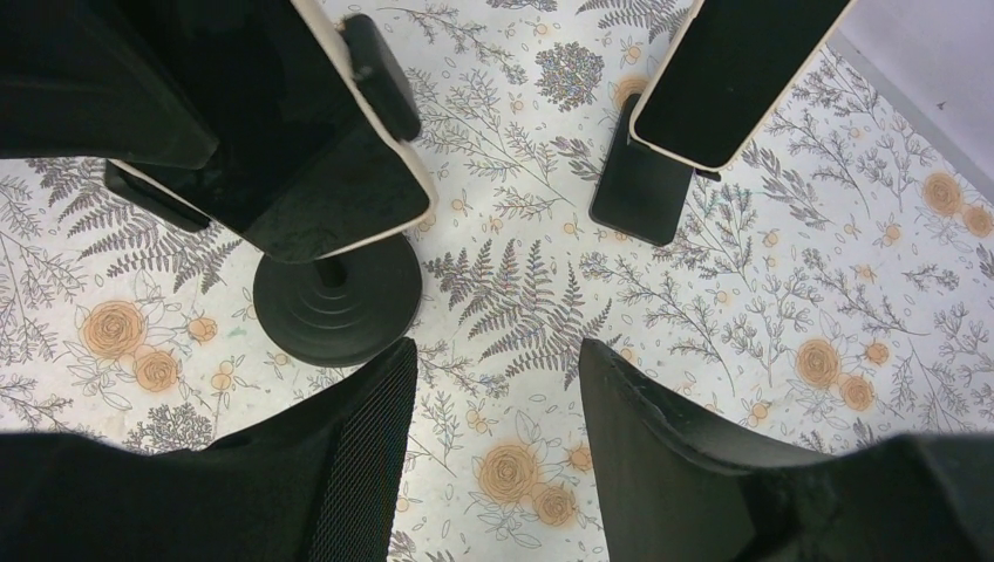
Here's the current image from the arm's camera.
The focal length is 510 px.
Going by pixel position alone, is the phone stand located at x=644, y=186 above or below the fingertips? above
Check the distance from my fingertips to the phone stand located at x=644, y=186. 29.4 cm
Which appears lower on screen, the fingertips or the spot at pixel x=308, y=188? the fingertips
